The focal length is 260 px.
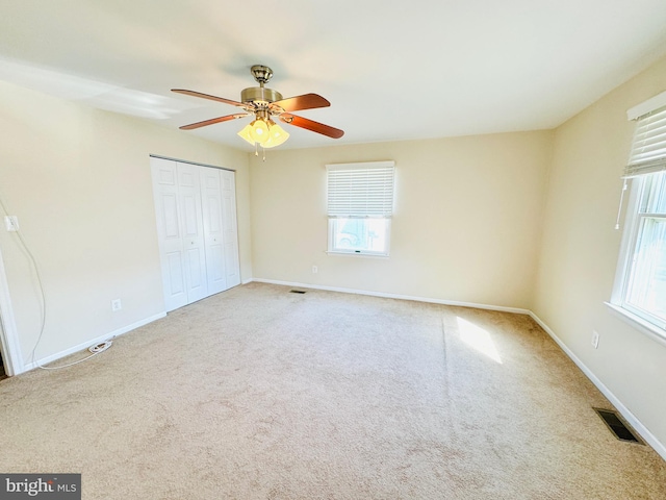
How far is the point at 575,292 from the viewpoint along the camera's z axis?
2.45 m

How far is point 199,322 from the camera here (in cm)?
317

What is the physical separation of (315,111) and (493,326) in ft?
10.5

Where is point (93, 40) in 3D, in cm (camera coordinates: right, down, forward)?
(-142, -124, 153)

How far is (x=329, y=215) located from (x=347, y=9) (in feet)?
9.82

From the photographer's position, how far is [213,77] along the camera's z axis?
1956mm

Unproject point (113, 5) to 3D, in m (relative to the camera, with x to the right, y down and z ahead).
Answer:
(-1.08, -1.20, 1.27)

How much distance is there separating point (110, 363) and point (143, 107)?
8.02 feet

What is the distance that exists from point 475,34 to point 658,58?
1302 mm

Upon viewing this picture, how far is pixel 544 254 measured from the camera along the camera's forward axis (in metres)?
3.16

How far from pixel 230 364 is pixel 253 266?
276cm

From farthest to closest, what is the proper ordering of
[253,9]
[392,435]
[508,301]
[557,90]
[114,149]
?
[508,301]
[114,149]
[557,90]
[392,435]
[253,9]

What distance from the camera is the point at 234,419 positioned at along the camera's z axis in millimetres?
1722

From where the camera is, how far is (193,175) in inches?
143

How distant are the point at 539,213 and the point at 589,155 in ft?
3.38

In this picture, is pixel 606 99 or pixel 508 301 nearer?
pixel 606 99

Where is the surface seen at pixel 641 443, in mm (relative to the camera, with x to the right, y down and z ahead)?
(1856, 1161, 1549)

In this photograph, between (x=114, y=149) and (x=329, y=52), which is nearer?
(x=329, y=52)

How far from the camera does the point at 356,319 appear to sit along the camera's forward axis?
10.8ft

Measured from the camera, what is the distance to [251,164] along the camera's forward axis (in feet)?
15.1

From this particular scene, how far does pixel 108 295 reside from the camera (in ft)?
9.07

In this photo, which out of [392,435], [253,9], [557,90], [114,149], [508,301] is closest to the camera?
[253,9]

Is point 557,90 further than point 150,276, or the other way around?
point 150,276
